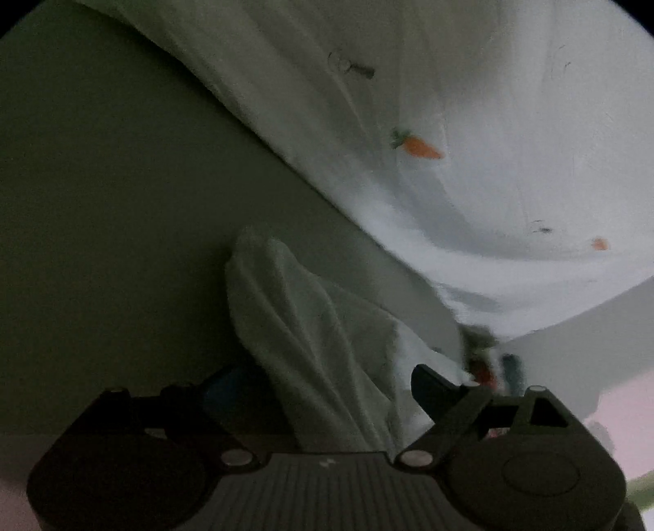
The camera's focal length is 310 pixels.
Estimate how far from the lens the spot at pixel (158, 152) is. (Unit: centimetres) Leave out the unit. 20.1
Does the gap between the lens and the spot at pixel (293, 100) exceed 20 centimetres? yep
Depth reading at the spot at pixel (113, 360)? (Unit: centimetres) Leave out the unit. 13.6
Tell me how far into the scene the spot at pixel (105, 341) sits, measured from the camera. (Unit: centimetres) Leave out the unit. 13.6
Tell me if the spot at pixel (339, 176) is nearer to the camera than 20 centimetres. nope
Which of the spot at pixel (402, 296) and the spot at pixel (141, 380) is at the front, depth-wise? spot at pixel (141, 380)
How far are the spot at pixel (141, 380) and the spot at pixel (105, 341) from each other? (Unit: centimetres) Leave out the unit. 3.0
